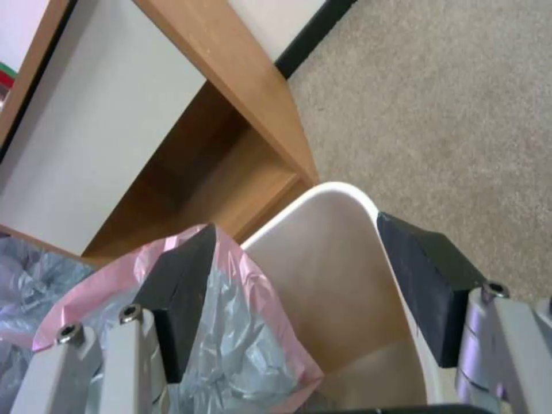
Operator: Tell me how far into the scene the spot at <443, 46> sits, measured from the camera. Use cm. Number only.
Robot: 49.9
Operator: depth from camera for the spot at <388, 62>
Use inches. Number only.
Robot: 22.2
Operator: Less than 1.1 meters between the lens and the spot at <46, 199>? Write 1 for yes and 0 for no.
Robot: 1
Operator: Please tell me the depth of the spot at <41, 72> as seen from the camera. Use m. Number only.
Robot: 0.339
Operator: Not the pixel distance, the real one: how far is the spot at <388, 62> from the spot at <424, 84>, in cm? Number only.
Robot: 9.2
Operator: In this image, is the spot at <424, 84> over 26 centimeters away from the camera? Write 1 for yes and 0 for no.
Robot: 1
